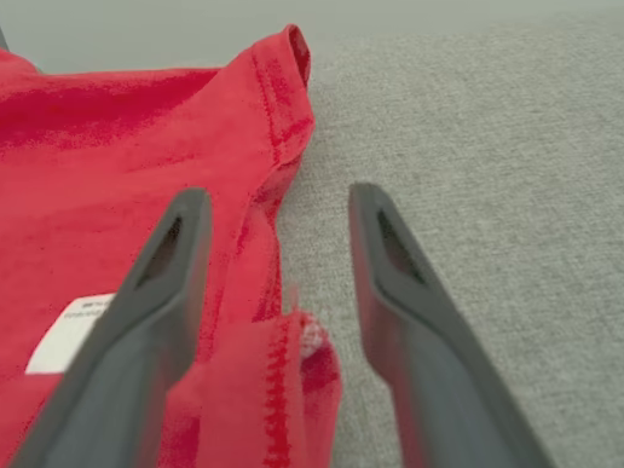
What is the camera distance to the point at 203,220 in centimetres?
10.2

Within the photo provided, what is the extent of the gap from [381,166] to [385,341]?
12.6 cm

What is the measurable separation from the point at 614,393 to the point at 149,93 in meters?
0.176

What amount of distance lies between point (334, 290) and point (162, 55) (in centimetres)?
49.0

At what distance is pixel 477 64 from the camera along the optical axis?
0.883 ft

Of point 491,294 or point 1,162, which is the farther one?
point 1,162

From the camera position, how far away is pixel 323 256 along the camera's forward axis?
0.571 ft

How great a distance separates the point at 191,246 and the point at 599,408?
0.100m

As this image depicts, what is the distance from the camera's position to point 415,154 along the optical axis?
212 millimetres

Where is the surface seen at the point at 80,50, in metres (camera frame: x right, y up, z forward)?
(-0.232, 0.183, 0.564)

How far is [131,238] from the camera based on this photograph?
0.567ft

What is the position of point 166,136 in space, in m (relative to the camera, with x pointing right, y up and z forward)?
(-0.054, 0.036, 0.214)

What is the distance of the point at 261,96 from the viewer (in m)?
0.219

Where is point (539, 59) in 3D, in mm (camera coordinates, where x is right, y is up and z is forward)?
(102, 78, 270)

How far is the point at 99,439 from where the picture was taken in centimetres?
6.9

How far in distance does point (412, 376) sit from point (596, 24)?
0.288 metres

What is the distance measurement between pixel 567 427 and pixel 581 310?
0.112 ft

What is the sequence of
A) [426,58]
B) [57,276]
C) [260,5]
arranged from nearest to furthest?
1. [57,276]
2. [426,58]
3. [260,5]

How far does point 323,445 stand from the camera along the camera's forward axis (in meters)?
0.128

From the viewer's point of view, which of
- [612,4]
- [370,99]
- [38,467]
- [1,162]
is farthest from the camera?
[612,4]

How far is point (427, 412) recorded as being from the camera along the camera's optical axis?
0.073m

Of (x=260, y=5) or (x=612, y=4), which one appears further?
(x=612, y=4)

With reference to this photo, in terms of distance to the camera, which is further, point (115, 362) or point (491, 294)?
point (491, 294)
